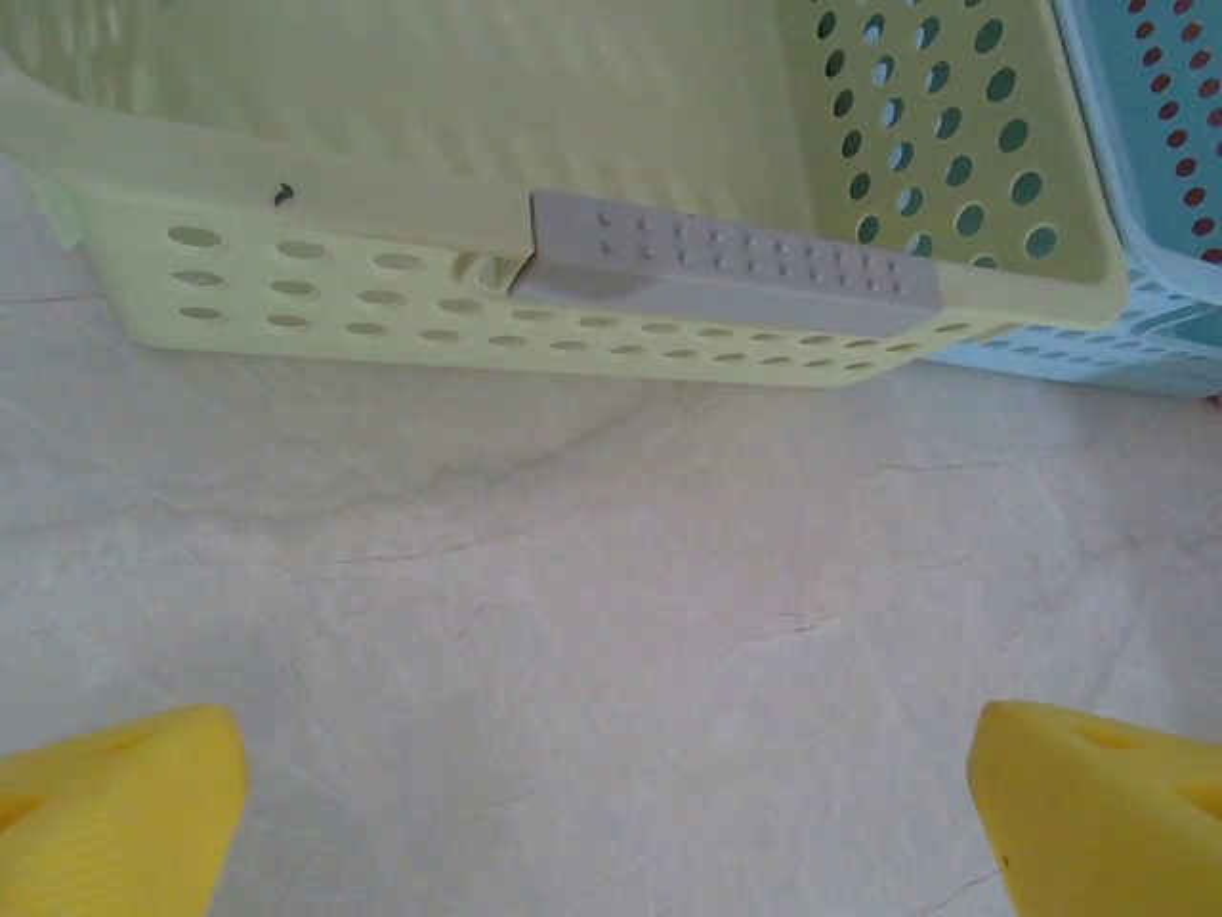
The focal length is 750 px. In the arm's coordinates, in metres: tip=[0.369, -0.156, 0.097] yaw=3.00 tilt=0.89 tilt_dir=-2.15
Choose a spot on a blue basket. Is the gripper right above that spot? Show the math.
Blue basket: pixel (1148, 67)
Where the gripper would land: (436, 733)
Gap right in the image ≈ 0.308 m
Gap up in the image ≈ 0.286 m
Image right, in the arm's axes = (cos(yaw), sin(yaw)) = (cos(3.00), sin(3.00)) = (-0.990, 0.141)
Image up, in the arm's axes = (-sin(yaw), cos(yaw)) = (-0.141, -0.990)
Move = gap right · image right + gap up · image up = 0.308 · (-0.990, 0.141) + 0.286 · (-0.141, -0.990) = (-0.345, -0.240) m
Goal = tip + move = (0.369, -0.156) + (-0.345, -0.240) = (0.024, -0.396) m
Distance to move = √((-0.345)² + (-0.240)²) = 0.420 m
Lined up (within 0.02 m)? 0.420 ≥ 0.02, so no
